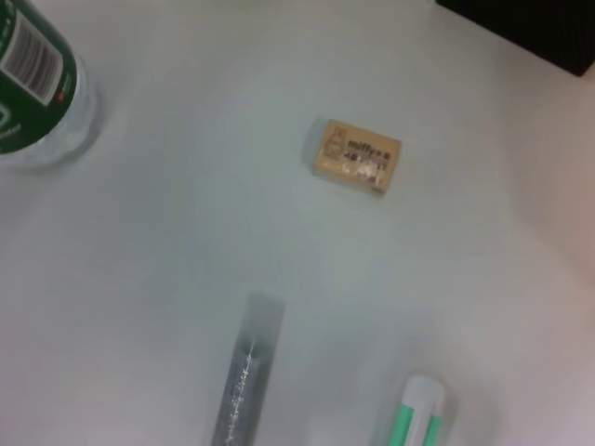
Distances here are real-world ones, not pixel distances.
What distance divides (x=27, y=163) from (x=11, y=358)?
7.8cm

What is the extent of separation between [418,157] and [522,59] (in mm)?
62

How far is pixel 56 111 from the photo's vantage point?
0.21 metres

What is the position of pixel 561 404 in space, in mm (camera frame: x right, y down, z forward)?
(96, 67, 211)

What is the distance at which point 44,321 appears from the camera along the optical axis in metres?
0.23

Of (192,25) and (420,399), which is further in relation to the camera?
(192,25)

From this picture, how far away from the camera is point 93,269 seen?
0.759 ft

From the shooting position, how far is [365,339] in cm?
22.0

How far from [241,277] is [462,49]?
0.14 metres

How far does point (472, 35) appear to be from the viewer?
246 mm

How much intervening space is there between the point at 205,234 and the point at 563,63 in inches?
6.48

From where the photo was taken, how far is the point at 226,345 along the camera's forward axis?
8.73 inches

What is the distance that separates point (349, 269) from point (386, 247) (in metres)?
0.02

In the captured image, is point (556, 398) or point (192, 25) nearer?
point (556, 398)

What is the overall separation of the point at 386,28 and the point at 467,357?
0.14 m

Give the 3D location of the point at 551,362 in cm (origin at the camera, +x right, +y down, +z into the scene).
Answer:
(9.3, 5.2, 21.4)

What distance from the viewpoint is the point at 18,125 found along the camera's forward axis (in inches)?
7.92

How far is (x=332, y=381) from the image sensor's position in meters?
0.22

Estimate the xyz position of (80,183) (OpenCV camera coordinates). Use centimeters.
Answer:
(-9.5, -1.7, 24.0)

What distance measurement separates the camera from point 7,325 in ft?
0.75
